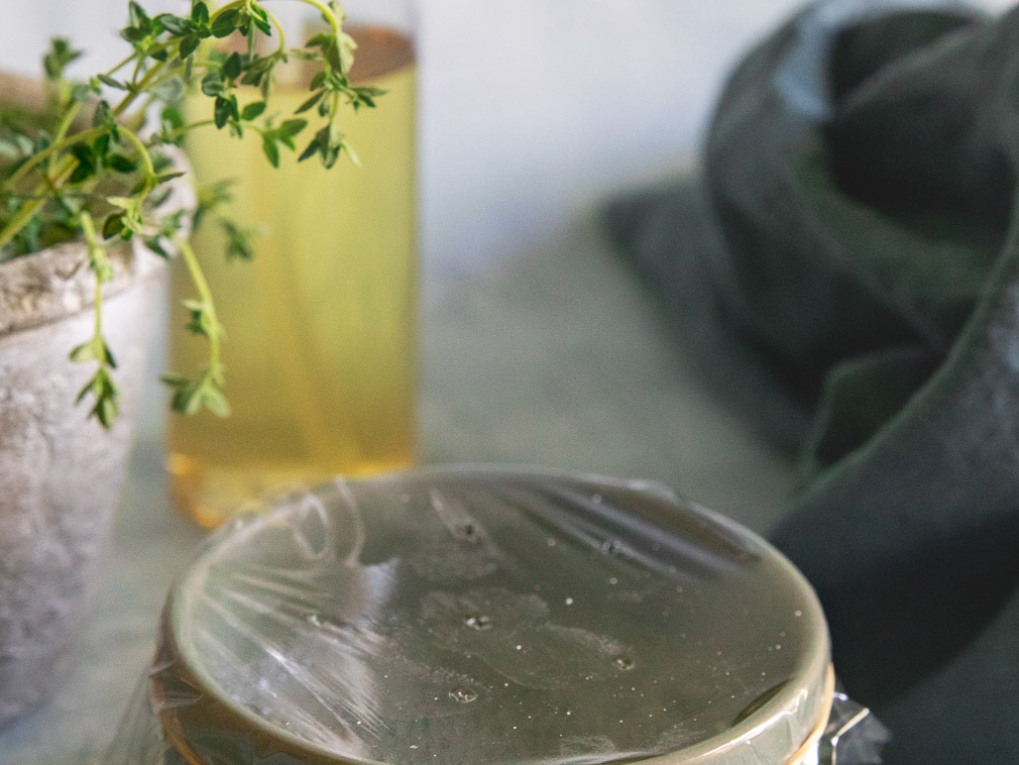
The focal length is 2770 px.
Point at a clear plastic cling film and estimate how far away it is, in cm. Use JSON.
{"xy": [488, 731], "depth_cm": 40.1}
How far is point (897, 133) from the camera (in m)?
0.568
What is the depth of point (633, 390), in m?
0.617
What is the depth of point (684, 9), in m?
0.713
